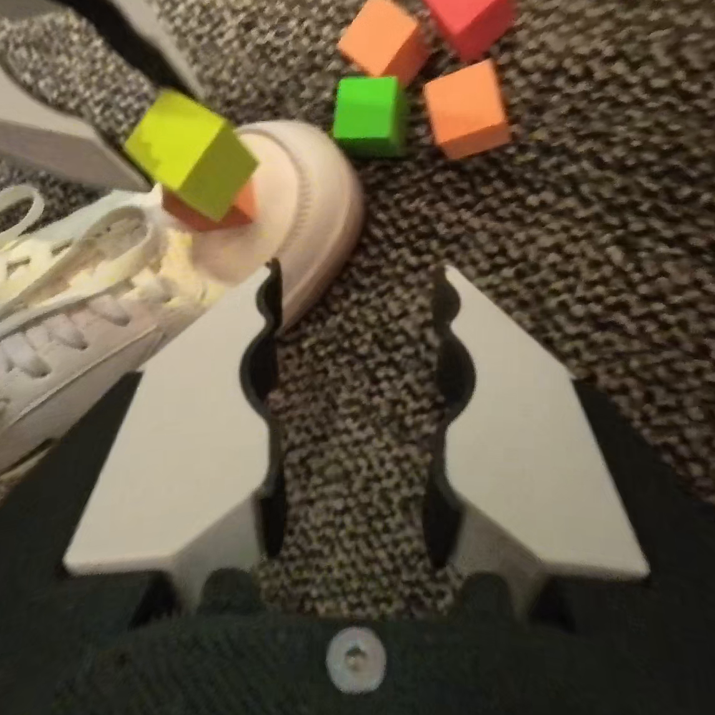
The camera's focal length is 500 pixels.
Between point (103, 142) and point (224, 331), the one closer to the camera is point (224, 331).
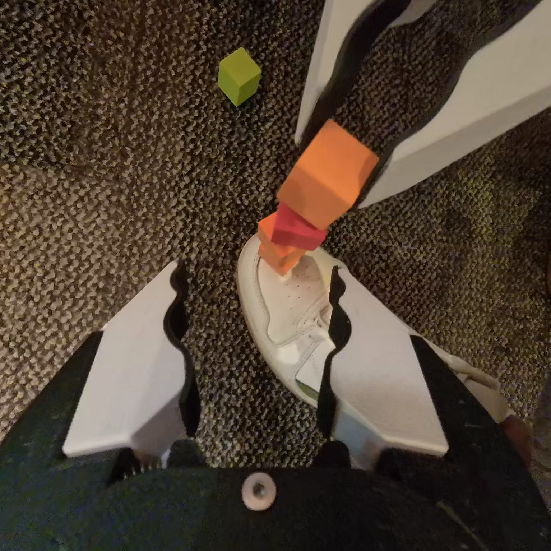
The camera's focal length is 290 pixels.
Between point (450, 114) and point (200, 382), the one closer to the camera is point (450, 114).
